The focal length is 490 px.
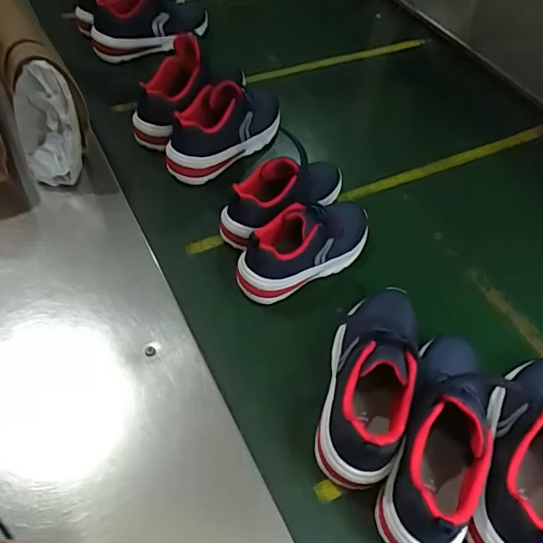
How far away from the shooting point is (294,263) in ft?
1.947

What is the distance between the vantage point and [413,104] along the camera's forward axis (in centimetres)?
111.1

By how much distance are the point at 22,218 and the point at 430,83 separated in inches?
34.99

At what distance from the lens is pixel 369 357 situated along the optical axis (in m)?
0.479

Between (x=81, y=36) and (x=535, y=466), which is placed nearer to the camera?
(x=535, y=466)

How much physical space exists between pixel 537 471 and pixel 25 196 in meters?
0.702

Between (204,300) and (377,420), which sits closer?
(377,420)

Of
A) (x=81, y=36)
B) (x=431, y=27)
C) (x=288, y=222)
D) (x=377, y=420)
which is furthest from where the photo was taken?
(x=431, y=27)

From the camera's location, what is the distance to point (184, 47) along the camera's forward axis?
2.377 ft

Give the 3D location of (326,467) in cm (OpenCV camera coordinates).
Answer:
(5.4, 19.3, 48.1)

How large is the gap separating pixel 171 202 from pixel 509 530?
1.864ft

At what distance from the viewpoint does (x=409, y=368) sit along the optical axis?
1.552ft

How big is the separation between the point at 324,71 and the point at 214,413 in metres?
0.755

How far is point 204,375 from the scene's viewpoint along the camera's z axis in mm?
543

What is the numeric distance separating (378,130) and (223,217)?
625 mm

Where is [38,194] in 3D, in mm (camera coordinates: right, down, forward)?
(-322, -107, 673)

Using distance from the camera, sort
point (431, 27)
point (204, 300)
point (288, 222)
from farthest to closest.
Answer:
point (431, 27)
point (204, 300)
point (288, 222)

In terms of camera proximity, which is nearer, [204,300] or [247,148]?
[204,300]

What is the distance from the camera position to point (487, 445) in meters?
0.434

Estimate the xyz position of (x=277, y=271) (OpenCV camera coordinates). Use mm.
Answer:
(8, 0, 585)

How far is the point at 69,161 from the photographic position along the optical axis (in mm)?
628

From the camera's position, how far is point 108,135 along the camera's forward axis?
76.4 cm

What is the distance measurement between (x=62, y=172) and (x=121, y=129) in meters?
0.154
